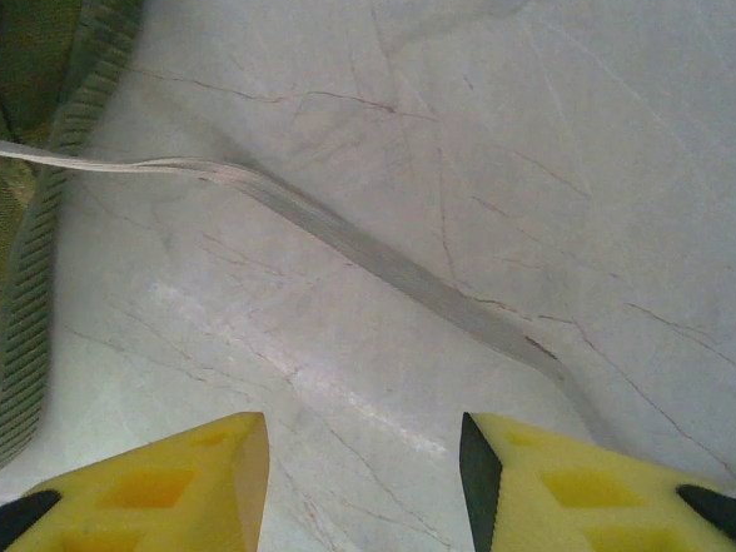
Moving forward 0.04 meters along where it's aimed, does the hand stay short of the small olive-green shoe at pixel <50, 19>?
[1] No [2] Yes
[2]

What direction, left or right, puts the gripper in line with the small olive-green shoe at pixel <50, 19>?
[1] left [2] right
[1]

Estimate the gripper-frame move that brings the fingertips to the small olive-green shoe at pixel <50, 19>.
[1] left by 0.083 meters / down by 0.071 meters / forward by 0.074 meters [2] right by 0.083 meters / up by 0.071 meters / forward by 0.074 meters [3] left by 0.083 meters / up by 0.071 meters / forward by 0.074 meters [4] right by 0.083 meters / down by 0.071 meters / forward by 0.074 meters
[3]

